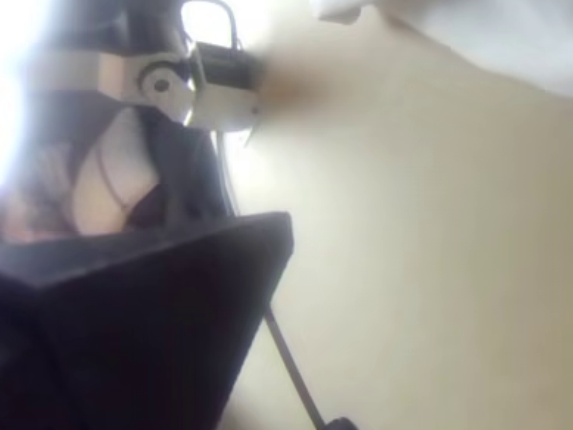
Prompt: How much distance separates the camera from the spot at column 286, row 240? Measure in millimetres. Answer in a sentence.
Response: The camera is separated from the spot at column 286, row 240 by 116 millimetres.

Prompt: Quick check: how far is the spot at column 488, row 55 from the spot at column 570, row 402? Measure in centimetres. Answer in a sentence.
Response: Measured in 3D, the distance from the spot at column 488, row 55 to the spot at column 570, row 402 is 19.9 centimetres.

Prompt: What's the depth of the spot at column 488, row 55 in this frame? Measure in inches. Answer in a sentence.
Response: The spot at column 488, row 55 is at a depth of 10.0 inches.

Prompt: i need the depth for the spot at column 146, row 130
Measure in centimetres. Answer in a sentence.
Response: In this image, the depth of the spot at column 146, row 130 is roughly 213.8 centimetres.

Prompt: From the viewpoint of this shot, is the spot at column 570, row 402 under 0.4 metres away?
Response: yes

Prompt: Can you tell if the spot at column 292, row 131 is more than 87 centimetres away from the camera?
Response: no

